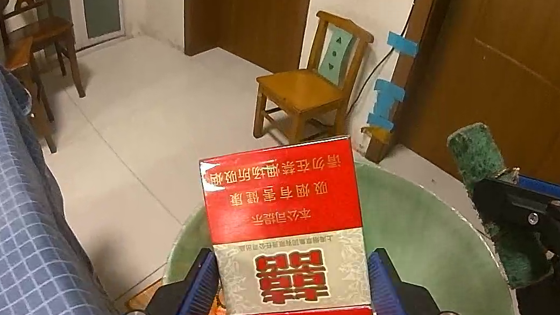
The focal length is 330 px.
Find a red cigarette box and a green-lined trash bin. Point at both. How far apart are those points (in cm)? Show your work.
Red cigarette box: at (288, 251), depth ≈ 10.6 cm
Green-lined trash bin: at (428, 214), depth ≈ 25.8 cm
Difference in the image plane ≈ 11.4 cm
Depth difference = 25.8 - 10.6 = 15.2 cm
Total distance = √(difference in the image plane² + depth difference²) = √(11.4² + 15.2²) = 19.0 cm
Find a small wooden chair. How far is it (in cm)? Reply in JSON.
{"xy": [312, 84], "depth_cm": 122.0}
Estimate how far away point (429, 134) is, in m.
1.357
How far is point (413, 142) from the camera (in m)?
1.430
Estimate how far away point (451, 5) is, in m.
1.022
